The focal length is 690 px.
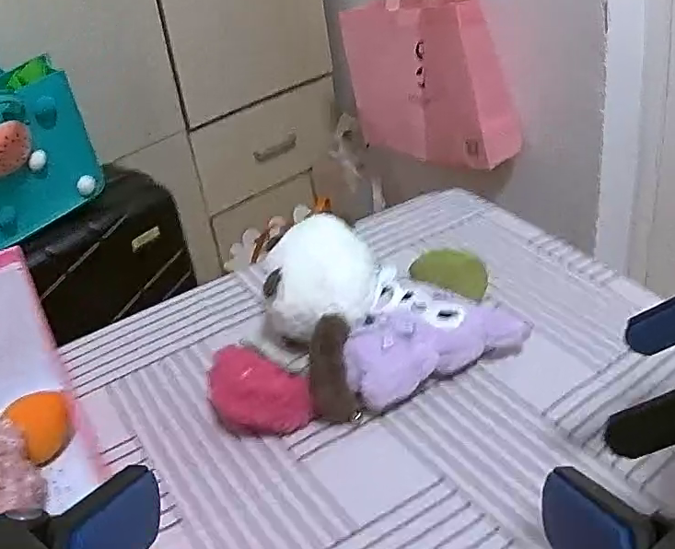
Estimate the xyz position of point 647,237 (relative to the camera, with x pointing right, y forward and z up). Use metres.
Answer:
(0.513, 1.061, 0.067)

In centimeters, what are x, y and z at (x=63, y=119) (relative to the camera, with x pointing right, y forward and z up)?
(-37.1, 87.0, 21.4)

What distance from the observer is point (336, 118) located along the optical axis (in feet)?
4.687

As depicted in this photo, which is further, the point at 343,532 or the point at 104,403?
the point at 104,403

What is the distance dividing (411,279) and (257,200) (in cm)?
95.2

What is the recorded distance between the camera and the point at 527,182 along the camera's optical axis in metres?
1.062

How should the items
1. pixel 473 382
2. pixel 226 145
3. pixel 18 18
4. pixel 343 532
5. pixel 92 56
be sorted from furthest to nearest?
pixel 226 145 > pixel 92 56 > pixel 18 18 > pixel 473 382 > pixel 343 532

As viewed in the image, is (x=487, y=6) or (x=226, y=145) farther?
(x=226, y=145)

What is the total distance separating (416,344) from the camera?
38.5cm

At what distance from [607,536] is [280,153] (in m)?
1.316

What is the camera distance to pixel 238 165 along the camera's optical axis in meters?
1.324

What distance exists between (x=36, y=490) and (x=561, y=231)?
35.45 inches

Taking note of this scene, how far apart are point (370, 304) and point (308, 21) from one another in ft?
3.334

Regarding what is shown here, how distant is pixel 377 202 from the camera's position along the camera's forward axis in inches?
53.26

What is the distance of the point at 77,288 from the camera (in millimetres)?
931

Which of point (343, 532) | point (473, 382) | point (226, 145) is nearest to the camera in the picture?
point (343, 532)

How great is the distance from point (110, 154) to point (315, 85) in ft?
1.477

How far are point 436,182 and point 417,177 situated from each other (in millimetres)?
42

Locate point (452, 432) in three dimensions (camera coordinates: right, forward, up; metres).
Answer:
(0.064, 0.372, -0.087)

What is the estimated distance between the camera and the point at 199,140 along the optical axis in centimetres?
124.1

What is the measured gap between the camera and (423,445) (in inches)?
14.48

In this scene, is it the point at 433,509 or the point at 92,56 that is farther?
the point at 92,56

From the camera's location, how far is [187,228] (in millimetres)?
1303
